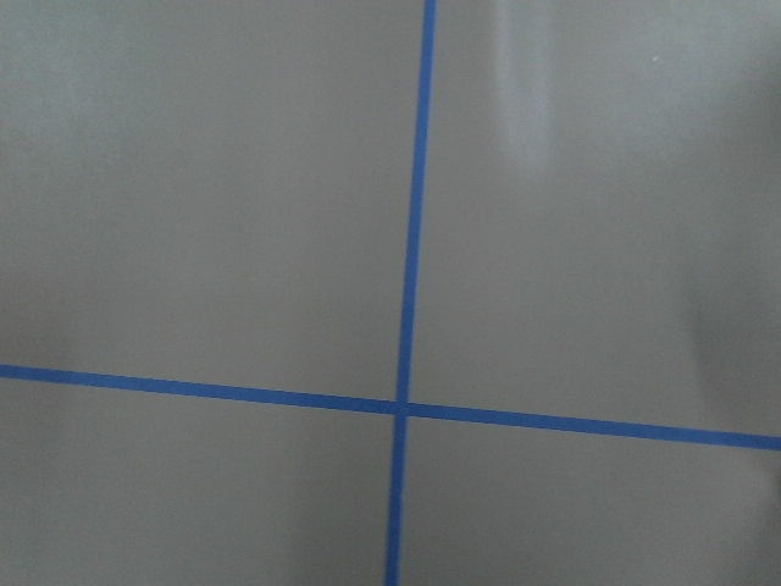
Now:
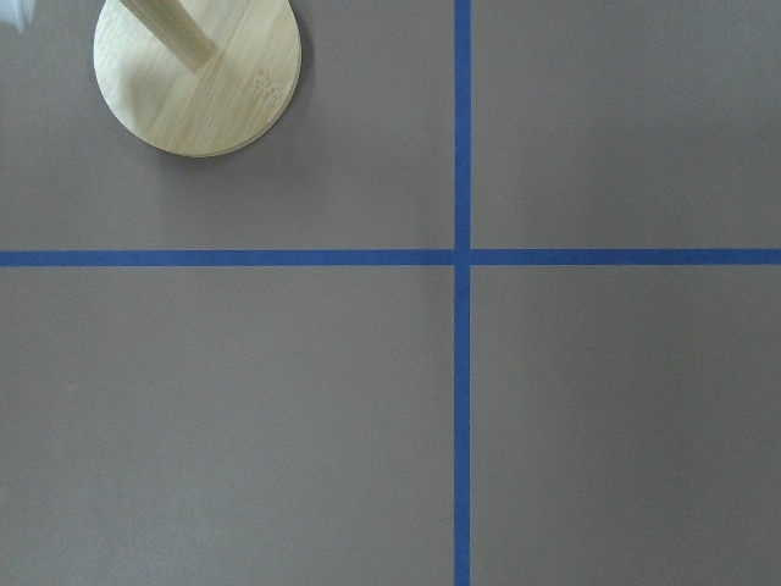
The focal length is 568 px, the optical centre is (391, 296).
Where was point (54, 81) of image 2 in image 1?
out of view
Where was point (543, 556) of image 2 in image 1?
out of view
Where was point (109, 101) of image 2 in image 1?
out of view
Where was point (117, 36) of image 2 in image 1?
out of view
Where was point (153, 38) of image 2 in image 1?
out of view
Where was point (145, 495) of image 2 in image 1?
out of view
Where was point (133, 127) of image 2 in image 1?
out of view
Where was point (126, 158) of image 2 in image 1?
out of view
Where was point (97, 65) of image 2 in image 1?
out of view
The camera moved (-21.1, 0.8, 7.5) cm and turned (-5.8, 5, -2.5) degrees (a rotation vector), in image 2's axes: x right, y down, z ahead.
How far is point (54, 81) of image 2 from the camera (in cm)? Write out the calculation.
Same point in image 1: out of view, so can't triangulate
Estimated depth ≈ 36.0 cm
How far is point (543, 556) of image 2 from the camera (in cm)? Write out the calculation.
Same point in image 1: out of view, so can't triangulate
Estimated depth ≈ 36.3 cm
